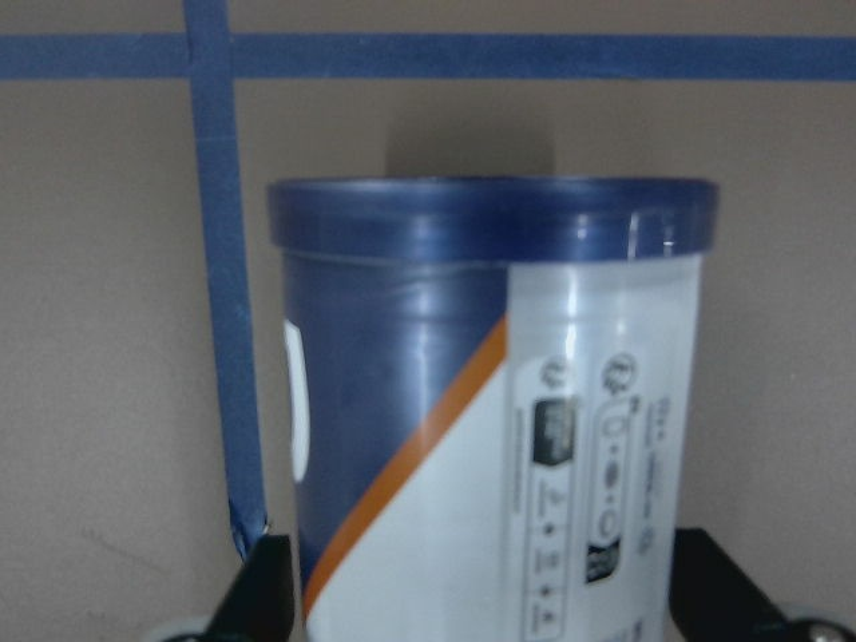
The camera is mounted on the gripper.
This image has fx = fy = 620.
The gripper is lined up with the can near (x=535, y=400) once it moves 0.1 inches to the right and 2.1 inches up.
